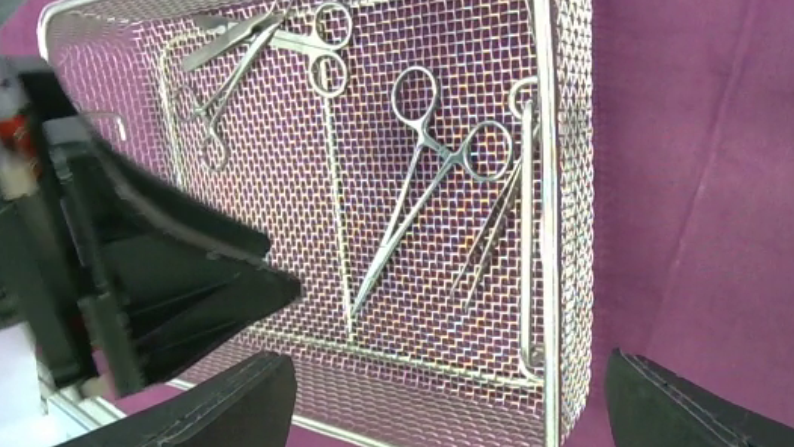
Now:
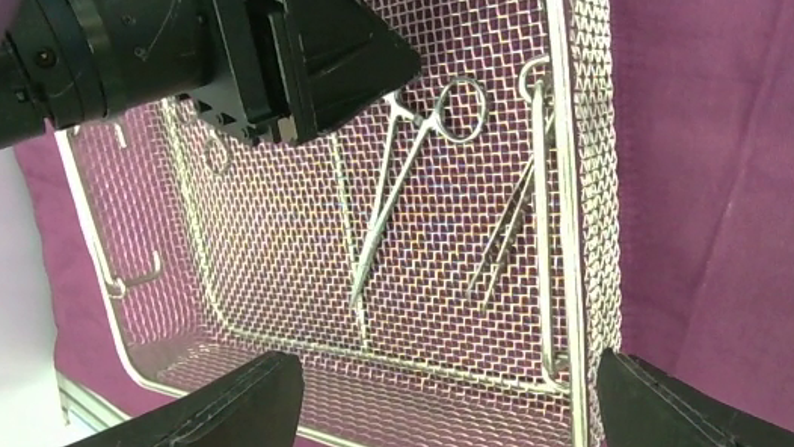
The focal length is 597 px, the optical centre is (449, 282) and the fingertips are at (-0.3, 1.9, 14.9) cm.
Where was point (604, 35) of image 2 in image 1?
[586, 60]
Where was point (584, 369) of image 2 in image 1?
[558, 362]
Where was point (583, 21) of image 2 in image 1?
[568, 48]
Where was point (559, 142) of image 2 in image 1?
[543, 155]
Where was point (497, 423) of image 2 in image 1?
[474, 414]
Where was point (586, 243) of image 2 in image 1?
[563, 247]
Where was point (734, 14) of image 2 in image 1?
[705, 13]
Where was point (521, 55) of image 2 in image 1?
[510, 73]
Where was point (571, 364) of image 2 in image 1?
[546, 359]
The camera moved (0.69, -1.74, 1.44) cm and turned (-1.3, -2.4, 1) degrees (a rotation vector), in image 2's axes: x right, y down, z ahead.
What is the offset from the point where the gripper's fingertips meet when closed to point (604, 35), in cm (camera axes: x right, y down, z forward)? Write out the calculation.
Same point in image 1: (586, 60)
Lens distortion: small
Corrected for the turn = (586, 60) rotated by (1.3, 2.4, -1) degrees = (610, 39)
Parallax in x = 610 - 604 = 6 px, too small to triangulate
Estimated depth ~ 23.1 cm
Right of the camera = (x - centre x) * depth / focal length = (604 - 449) * 23.1 / 597 = 6.0 cm
Down from the camera = (y - centre y) * depth / focal length = (35 - 282) * 23.1 / 597 = -9.6 cm
From the fingertips = (right, down, depth) - fingertips = (6.0, -9.6, 23.1) - (-0.3, 1.9, 14.9) = (6.3, -11.5, 8.2) cm
Between the fingers? no
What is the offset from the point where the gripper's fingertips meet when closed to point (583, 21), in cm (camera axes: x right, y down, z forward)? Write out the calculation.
Same point in image 1: (568, 48)
Lens distortion: small
Corrected for the turn = (568, 48) rotated by (1.3, 2.4, -1) degrees = (591, 28)
Parallax in x = 591 - 583 = 8 px, too small to triangulate
Estimated depth ~ 20.5 cm
Right of the camera = (x - centre x) * depth / focal length = (583 - 449) * 20.5 / 597 = 4.6 cm
Down from the camera = (y - centre y) * depth / focal length = (21 - 282) * 20.5 / 597 = -9.0 cm
From the fingertips = (right, down, depth) - fingertips = (4.6, -9.0, 20.5) - (-0.3, 1.9, 14.9) = (4.9, -10.9, 5.6) cm
Between the fingers? no
